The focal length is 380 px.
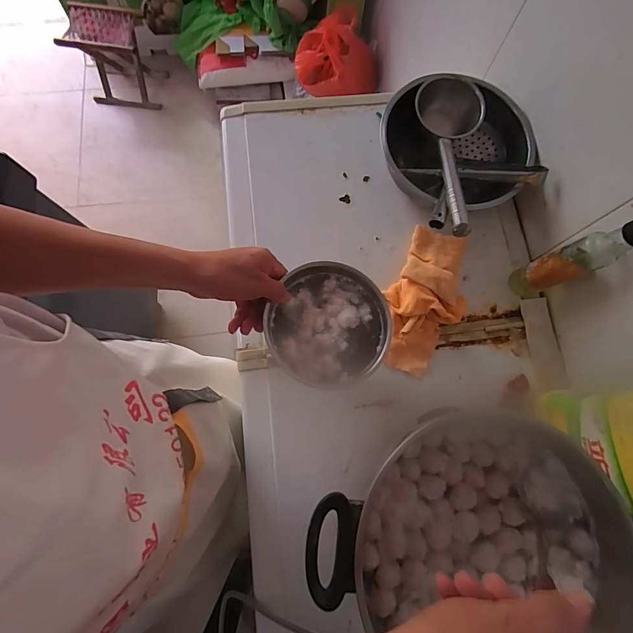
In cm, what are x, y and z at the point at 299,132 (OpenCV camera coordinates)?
(-3.3, -35.5, 69.8)

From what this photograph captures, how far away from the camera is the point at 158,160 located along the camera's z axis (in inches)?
65.71

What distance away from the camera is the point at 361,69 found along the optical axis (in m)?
1.39

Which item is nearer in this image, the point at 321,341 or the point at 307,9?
the point at 321,341

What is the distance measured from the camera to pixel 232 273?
1.391 ft

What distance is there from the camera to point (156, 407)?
0.39m

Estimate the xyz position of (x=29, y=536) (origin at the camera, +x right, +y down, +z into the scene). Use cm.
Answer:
(-12.0, 9.1, 16.9)

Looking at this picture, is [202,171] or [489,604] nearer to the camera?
[489,604]

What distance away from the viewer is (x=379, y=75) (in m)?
1.42

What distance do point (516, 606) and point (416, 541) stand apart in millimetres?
200

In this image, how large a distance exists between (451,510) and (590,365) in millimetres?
327

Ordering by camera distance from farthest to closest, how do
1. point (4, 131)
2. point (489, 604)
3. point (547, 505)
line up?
1. point (4, 131)
2. point (547, 505)
3. point (489, 604)

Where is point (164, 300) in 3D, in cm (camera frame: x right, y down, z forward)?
(-60.2, -7.2, 151.0)

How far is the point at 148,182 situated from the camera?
1655 mm

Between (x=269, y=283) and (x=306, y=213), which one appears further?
(x=306, y=213)

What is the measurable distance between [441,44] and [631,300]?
1272mm

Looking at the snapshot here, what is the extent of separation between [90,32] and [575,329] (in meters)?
1.93

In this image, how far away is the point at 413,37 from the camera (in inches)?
53.43

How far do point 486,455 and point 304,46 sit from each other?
57.49 inches

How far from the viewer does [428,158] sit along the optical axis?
66.6cm

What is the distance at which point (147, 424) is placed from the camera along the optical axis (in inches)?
14.82

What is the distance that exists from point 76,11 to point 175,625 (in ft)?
6.51

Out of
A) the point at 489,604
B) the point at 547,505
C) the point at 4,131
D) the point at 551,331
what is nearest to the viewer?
the point at 489,604
